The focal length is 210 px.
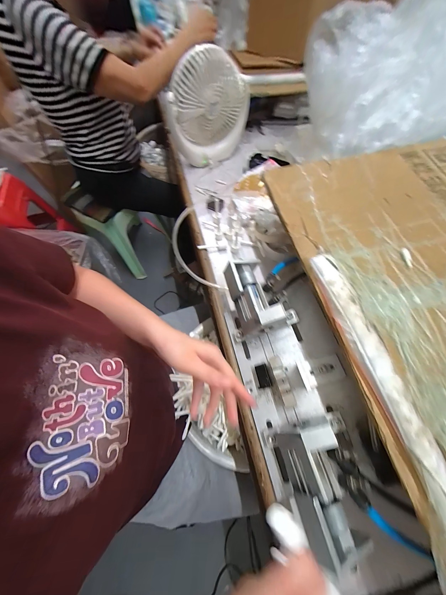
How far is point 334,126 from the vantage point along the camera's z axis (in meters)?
0.457

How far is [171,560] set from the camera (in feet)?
2.753

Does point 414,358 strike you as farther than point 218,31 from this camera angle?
No

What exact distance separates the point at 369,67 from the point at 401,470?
0.602 meters

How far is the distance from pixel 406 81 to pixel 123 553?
165.9cm

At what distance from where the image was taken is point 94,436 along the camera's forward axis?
207 millimetres

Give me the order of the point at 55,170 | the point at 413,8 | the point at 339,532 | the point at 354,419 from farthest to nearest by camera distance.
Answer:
the point at 55,170, the point at 413,8, the point at 354,419, the point at 339,532

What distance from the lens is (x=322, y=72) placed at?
0.425 m

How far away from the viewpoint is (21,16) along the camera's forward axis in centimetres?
45.7

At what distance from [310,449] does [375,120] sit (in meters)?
0.569

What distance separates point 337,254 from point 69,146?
0.924 meters

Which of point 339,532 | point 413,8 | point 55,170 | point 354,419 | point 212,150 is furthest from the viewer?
point 55,170

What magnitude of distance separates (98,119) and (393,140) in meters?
0.813

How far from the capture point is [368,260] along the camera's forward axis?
11.84 inches

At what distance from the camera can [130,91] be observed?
56.5 cm

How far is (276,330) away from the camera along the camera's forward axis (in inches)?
14.26

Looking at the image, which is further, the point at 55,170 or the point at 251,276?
the point at 55,170

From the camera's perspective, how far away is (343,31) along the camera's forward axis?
376mm

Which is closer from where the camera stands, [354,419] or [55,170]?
[354,419]

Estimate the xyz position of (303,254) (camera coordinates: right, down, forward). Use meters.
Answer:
(0.117, -0.063, 0.310)

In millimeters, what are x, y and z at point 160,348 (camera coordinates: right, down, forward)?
(-76, 63, 260)

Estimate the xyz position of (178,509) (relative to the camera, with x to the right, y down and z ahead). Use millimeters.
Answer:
(-83, 395, 395)

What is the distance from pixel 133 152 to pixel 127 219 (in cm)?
26.0
